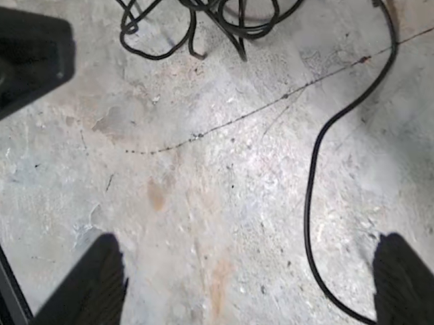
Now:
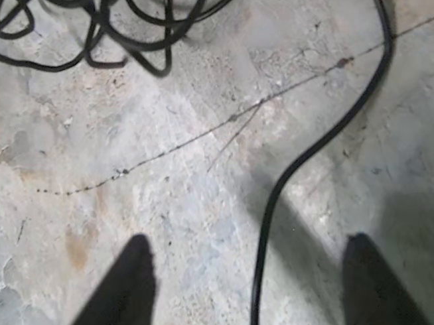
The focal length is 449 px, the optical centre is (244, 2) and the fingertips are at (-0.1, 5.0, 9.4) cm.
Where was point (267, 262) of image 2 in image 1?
[311, 193]
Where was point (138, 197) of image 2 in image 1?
[209, 153]
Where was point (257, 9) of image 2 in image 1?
[306, 22]
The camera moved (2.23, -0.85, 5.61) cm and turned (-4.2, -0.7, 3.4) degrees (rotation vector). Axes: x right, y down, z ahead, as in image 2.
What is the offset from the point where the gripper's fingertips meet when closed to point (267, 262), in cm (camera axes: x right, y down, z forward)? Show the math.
In image 1: (311, 193)
Lens distortion: small
With the camera's turn undone = (311, 193) rotated by (4.2, 0.7, -3.4) degrees = (325, 151)
Disparity in y = 151 - 262 = -111 px
Pixels from centre = 151 - 2 = 149 px
Depth = (focal length · move down - pixels from centre · move ahead) / disparity = (449 · (-0.85) - 149 · 5.61) / (-111) = (-381.65 - 835.89) / (-111) = -1217.54 / (-111) = 11.0 cm
Right of the camera ≈ 0.5 cm
Down from the camera ≈ 6.0 cm
Offset = (right, down, depth) - fingertips = (0.5, 6.0, 11.0) - (-0.1, 5.0, 9.4) = (0.6, 1.0, 1.6) cm
Is that point where the fingertips would close? maybe
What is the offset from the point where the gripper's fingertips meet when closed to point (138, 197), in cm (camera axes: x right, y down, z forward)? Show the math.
In image 1: (209, 153)
Lens distortion: small
With the camera's turn undone = (209, 153) rotated by (4.2, 0.7, -3.4) degrees = (223, 119)
Disparity in x = 223 - 138 = 85 px
Pixels from centre = 223 - 244 = -21 px
Depth = (focal length · move right - pixels from centre · move ahead) / disparity = (449 · 2.23 - (-21) · 5.61) / 85 = (1001.27 - (-117.81)) / 85 = 1119.08 / 85 = 13.2 cm
Right of the camera ≈ -3.1 cm
Down from the camera ≈ 5.4 cm
Offset = (right, down, depth) - fingertips = (-3.1, 5.4, 13.2) - (-0.1, 5.0, 9.4) = (-3.0, 0.4, 3.8) cm
Is that point where the fingertips would close? no
